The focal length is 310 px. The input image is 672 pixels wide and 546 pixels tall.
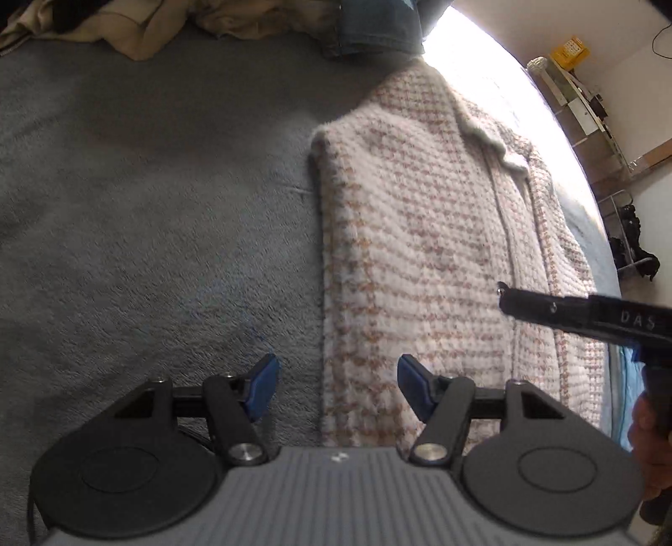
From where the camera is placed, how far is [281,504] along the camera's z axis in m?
0.04

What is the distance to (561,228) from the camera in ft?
1.21

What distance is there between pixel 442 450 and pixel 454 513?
2.1cm

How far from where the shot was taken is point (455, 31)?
2.147 ft

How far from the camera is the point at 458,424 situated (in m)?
0.07

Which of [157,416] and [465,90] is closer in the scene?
[157,416]

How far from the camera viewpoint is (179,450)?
0.05m

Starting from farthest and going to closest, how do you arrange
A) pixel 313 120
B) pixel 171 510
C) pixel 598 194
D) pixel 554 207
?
1. pixel 598 194
2. pixel 554 207
3. pixel 313 120
4. pixel 171 510

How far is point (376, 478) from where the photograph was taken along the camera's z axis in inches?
2.07

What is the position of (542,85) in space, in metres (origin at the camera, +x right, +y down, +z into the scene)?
(1.340, -1.331, 1.430)

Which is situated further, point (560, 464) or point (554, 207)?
point (554, 207)

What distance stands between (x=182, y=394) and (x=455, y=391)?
0.09 meters

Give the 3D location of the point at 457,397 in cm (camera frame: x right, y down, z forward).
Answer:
(3.5, 3.4, 8.6)

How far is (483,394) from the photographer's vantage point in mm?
91

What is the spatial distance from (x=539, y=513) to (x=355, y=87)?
1.068 feet

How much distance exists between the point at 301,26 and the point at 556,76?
2.11 meters

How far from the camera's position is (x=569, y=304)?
0.501 ft
